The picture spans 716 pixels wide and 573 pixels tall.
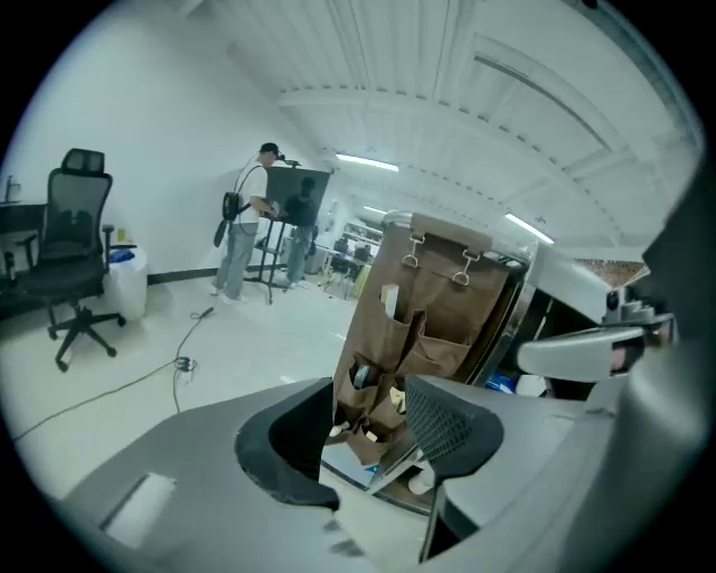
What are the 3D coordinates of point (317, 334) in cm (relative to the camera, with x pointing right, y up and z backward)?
(-45.1, -48.0, -168.9)

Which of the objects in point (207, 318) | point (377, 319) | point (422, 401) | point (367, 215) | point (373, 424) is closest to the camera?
point (422, 401)

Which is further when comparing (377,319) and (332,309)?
(332,309)

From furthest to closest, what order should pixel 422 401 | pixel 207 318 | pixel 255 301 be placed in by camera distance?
pixel 255 301 > pixel 207 318 > pixel 422 401

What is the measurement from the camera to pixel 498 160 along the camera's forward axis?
1.535 metres

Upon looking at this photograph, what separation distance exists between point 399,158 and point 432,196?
1294 millimetres

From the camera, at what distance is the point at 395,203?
3727 mm

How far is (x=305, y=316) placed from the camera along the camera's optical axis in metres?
1.939

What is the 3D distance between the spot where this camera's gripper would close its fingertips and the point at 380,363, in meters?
0.289

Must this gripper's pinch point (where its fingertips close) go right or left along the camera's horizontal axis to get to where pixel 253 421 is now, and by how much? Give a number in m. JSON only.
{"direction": "left", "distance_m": 0.050}

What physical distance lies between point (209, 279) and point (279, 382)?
1.693m

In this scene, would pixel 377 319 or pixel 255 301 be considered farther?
pixel 255 301

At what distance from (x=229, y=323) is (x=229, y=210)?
1.041 m

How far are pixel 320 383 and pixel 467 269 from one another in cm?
29.6

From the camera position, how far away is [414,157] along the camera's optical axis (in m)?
2.298

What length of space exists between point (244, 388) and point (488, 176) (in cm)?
370.4

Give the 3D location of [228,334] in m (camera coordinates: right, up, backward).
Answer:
(-1.059, -0.371, -1.131)

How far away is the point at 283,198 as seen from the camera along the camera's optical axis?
5.730 ft

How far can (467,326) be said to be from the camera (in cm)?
29.8

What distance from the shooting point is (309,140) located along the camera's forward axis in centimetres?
247.1

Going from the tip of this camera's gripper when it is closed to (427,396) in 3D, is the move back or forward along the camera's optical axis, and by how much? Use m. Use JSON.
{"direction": "back", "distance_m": 0.034}

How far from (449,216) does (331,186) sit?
288.6 cm

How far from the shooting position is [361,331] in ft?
1.275

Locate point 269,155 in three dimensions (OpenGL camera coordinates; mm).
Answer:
(-890, 1294, -1271)

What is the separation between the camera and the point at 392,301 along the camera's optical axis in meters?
0.315

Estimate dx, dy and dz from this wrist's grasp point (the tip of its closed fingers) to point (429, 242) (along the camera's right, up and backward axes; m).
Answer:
(0.121, 0.140, -0.191)
